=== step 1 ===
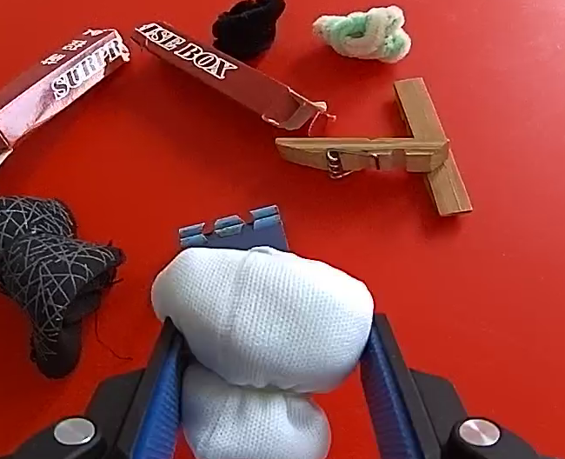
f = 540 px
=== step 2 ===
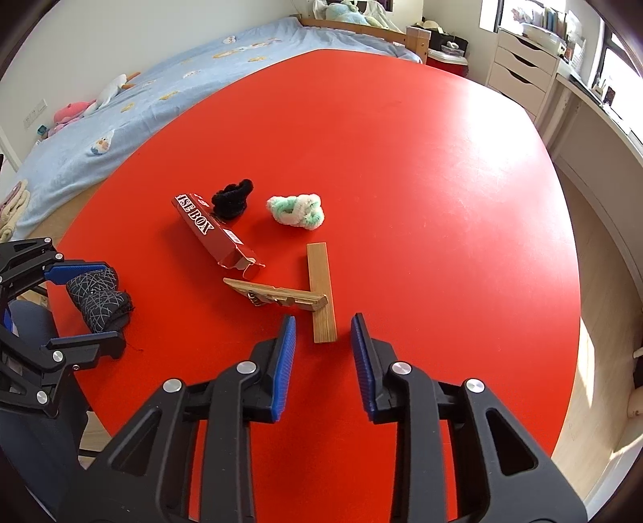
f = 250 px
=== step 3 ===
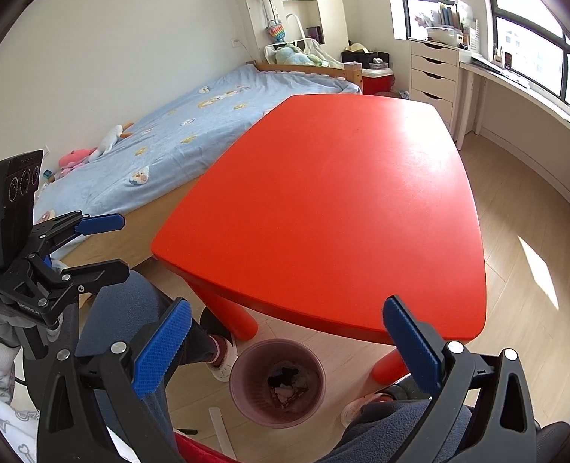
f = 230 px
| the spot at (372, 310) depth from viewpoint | 0.221 metres |
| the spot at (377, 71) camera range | 1.538 metres |
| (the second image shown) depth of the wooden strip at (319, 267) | 0.140 metres |
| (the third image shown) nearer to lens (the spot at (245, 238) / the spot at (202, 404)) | the spot at (245, 238) |
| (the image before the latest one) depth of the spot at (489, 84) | 0.794 metres |
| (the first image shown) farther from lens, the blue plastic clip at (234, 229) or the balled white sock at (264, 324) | the blue plastic clip |
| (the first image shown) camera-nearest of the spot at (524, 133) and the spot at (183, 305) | the spot at (183, 305) |
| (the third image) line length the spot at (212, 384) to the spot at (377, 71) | 2.352 metres |
